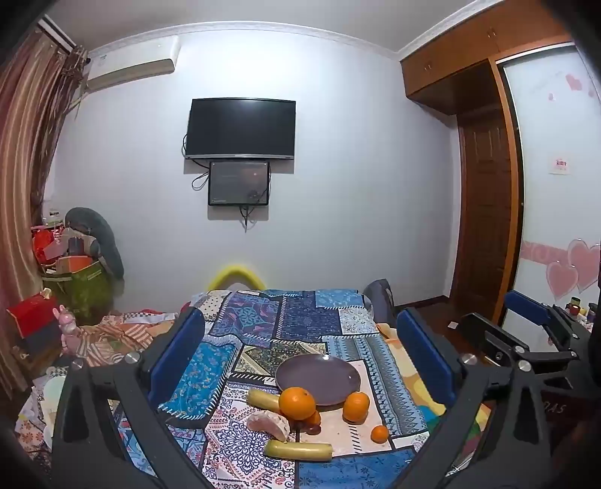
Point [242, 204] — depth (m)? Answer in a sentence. The distance from the camera to point [242, 204] is 1.43 m.
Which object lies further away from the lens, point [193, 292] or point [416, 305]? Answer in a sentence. Comparing point [416, 305] and point [193, 292], the more distant object is point [416, 305].
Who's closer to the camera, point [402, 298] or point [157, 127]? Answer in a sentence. Checking point [402, 298] against point [157, 127], the one with less depth is point [157, 127].
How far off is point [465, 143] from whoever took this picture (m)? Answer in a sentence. The range from the camera to point [465, 143] is 1.73 m.
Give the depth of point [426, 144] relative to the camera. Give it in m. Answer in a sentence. From where the picture was taken, point [426, 144] is about 1.80 m away.
